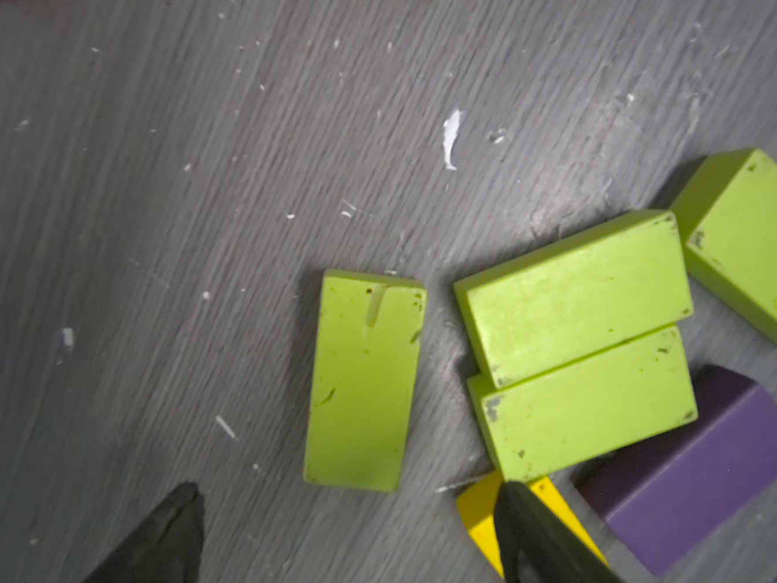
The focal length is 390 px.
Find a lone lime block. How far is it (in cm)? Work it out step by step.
Location: (364, 380)
Edge pixels: (350, 487), (376, 275)
Apparent span = √((376 − 350)² + (487 − 275)²) = 214 px
Physical span ≈ 6.0 cm
Distance from the camera = focal length × physical span / apparent span = 390 × 6.0 / 214 = 10.9 cm
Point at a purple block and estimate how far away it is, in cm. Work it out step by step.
Location: (699, 469)
Edge pixels: (610, 530), (770, 395)
Apparent span = √((770 − 610)² + (530 − 395)²) = 209 px
Physical span ≈ 6.0 cm
Distance from the camera = focal length × physical span / apparent span = 390 × 6.0 / 209 = 11.2 cm
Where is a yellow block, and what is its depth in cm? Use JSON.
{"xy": [480, 518], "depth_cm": 12.1}
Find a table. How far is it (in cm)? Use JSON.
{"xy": [16, 254], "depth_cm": 12.0}
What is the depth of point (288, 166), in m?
0.116
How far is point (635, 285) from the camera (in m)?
0.109
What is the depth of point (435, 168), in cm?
11.7
